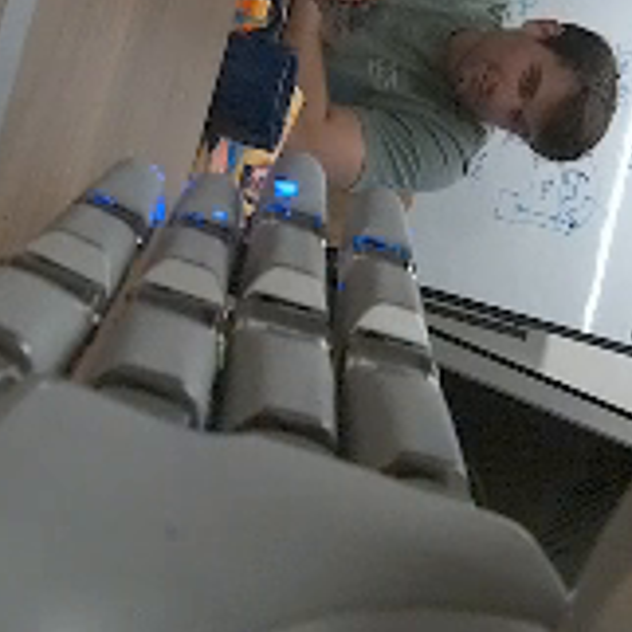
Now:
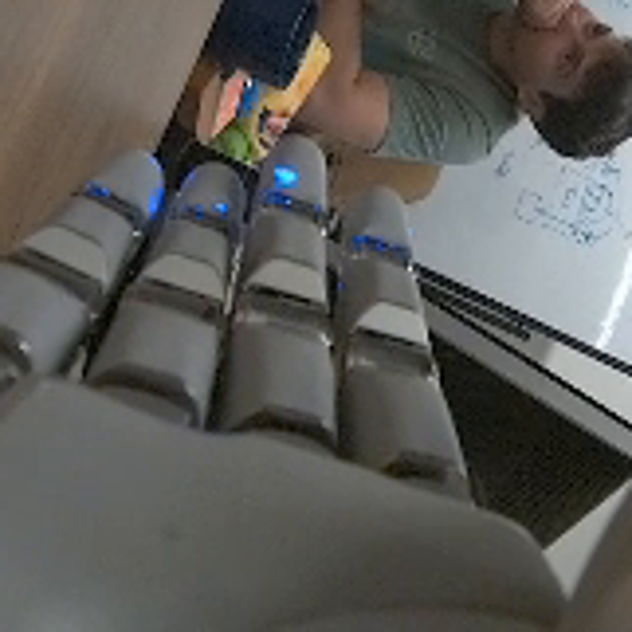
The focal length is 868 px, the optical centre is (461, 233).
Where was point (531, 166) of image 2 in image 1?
[506, 165]
